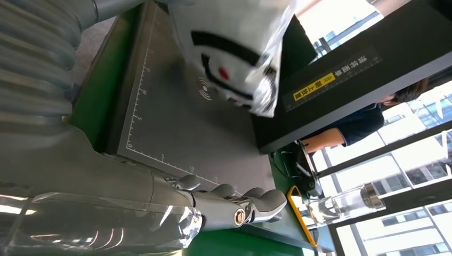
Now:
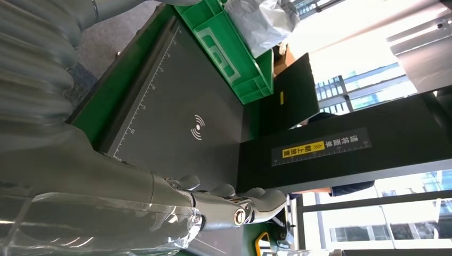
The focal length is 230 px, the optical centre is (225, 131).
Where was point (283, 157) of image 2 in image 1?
[295, 100]
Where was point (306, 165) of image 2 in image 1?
[321, 99]
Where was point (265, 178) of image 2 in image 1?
[283, 125]
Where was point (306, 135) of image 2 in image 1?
[313, 73]
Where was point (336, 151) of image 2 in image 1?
[347, 76]
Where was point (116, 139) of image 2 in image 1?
[131, 98]
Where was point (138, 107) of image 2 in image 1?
[142, 69]
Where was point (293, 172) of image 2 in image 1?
[309, 110]
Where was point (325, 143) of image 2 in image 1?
[335, 73]
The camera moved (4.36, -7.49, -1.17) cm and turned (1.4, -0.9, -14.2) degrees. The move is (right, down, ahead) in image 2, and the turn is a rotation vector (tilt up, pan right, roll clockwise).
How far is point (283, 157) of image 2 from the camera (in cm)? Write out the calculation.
Match in image 1: (295, 100)
Lens distortion: small
With the camera's turn undone = (295, 100) rotated by (-1.4, 0.9, 14.2) degrees = (304, 124)
Disparity in y = 124 − 157 = -33 px
Pixels from centre = 124 − 131 = -7 px
Depth = (focal length × move down − pixels from centre × move ahead) ÷ disparity = (230 × (-7.49) − (-7) × (-1.17)) ÷ (-33) = (-1722.7 − 8.19) ÷ (-33) = -1730.89 ÷ (-33) = 52.5 cm
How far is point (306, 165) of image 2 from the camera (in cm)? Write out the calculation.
Match in image 1: (321, 99)
Lens distortion: small
With the camera's turn undone = (321, 99) rotated by (-1.4, 0.9, 14.2) degrees = (329, 130)
Disparity in y = 130 − 165 = -35 px
Pixels from centre = 130 − 131 = -1 px
Depth = (focal length × move down − pixels from centre × move ahead) ÷ disparity = (230 × (-7.49) − (-1) × (-1.17)) ÷ (-35) = (-1722.7 − 1.17) ÷ (-35) = -1723.87 ÷ (-35) = 49.3 cm
